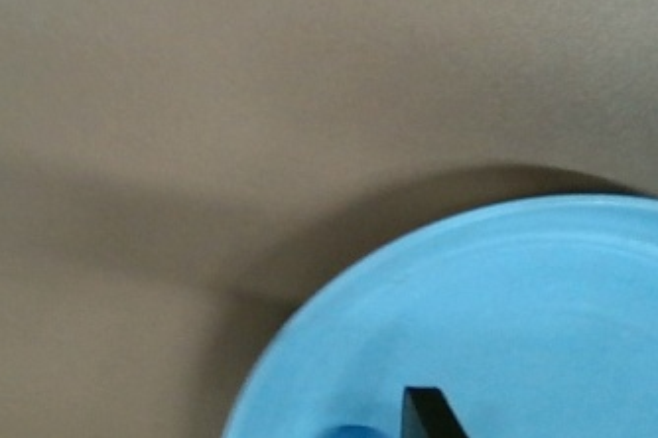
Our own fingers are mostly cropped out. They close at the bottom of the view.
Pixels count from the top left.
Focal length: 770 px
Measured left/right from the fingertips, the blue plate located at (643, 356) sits 137 mm right.
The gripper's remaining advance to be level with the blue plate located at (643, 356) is 66 mm.
